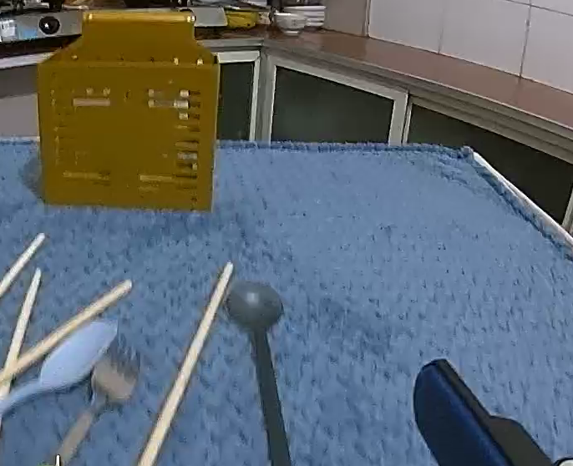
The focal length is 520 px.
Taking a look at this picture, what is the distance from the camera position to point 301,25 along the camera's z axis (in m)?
1.811

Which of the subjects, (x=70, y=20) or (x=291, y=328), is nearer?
(x=291, y=328)

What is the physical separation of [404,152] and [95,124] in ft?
1.317

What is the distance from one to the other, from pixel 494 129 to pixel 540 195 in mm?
178

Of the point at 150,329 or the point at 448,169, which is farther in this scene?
the point at 448,169

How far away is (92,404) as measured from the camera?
237mm

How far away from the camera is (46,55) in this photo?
1.070 metres

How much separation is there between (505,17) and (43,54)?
54.77 inches

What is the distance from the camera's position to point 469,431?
0.285 ft

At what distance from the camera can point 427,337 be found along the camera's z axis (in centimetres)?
33.0

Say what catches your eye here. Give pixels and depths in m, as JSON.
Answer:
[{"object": "pale blue spoon", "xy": [73, 359], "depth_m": 0.256}, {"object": "blue towel", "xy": [407, 250], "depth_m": 0.432}, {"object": "grey spoon", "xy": [269, 376], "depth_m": 0.277}, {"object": "gold perforated utensil holder", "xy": [129, 113], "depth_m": 0.396}]

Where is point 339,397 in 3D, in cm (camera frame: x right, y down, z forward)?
(3.1, 9.0, 27.3)

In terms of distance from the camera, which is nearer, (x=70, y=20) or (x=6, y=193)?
(x=6, y=193)

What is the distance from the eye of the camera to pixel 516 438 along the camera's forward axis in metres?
0.081

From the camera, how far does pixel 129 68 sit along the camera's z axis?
378mm

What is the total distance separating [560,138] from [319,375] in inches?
34.96

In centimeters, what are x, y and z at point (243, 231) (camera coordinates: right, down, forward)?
(-3.5, -0.1, 42.5)

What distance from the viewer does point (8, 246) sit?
352 mm
